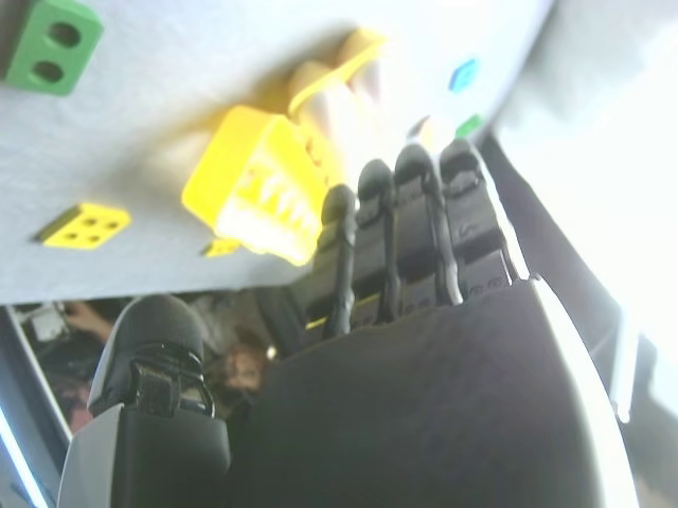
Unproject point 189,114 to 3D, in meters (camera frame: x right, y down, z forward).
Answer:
(-0.108, -0.097, 0.216)

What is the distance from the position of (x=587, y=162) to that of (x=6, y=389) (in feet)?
2.590

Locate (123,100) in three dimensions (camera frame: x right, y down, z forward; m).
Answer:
(-0.126, -0.090, 0.182)

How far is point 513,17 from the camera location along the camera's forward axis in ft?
1.128

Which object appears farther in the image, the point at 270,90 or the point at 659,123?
the point at 659,123

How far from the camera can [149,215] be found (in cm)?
28.3

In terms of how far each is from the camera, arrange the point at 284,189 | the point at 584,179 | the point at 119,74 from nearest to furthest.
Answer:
1. the point at 119,74
2. the point at 284,189
3. the point at 584,179

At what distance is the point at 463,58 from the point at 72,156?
34.7 centimetres

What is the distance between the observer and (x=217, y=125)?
9.38 inches

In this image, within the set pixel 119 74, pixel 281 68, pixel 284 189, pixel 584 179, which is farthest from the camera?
pixel 584 179

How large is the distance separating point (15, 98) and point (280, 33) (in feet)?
0.441

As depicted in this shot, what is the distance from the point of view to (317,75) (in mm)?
226

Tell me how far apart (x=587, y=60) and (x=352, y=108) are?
348 millimetres

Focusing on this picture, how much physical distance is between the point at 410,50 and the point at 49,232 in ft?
0.988

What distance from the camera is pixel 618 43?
14.48 inches

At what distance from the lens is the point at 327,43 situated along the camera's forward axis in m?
0.232

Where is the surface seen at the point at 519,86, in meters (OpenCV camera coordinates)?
(0.228, -0.267, 0.504)

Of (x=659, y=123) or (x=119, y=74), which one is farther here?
(x=659, y=123)

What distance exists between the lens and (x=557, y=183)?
55.8cm

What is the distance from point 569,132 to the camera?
498 mm

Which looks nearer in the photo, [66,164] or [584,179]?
[66,164]

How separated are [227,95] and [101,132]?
7.5 centimetres

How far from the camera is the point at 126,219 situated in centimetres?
26.2
